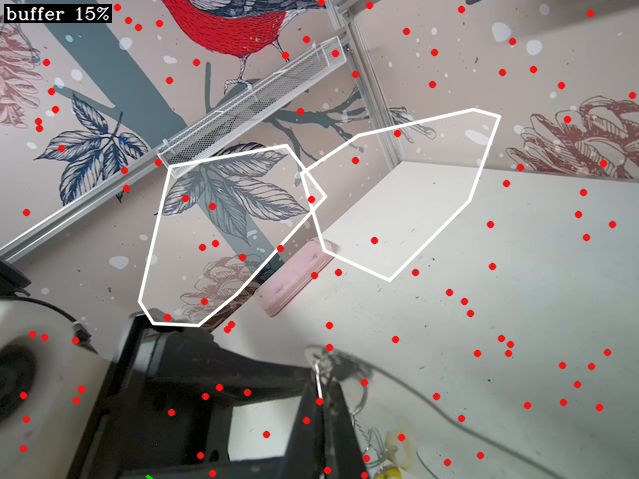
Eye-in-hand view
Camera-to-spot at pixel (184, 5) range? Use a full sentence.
The depth at the spot at pixel (184, 5) is 22.9 inches.
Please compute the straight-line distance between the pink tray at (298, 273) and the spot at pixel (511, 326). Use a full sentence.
Taking depth into account, the pink tray at (298, 273) and the spot at pixel (511, 326) are 16.2 inches apart.
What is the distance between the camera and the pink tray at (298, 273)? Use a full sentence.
The camera sees the pink tray at (298, 273) at a depth of 25.9 inches.
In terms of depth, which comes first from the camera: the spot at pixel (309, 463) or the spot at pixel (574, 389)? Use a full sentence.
In the depth comparison of the spot at pixel (309, 463) and the spot at pixel (574, 389), the closer one is the spot at pixel (309, 463).
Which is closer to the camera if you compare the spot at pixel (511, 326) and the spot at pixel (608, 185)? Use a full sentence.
The nearer to the camera, of the spot at pixel (511, 326) and the spot at pixel (608, 185), is the spot at pixel (511, 326).
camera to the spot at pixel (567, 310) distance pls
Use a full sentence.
The spot at pixel (567, 310) has a depth from the camera of 14.1 inches.
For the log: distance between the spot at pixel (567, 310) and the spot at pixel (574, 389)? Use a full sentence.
The spot at pixel (567, 310) and the spot at pixel (574, 389) sit about 3.7 inches from each other.
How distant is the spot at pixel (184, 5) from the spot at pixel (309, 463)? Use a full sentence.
The direct distance between the spot at pixel (309, 463) and the spot at pixel (184, 5) works out to 30.1 inches.
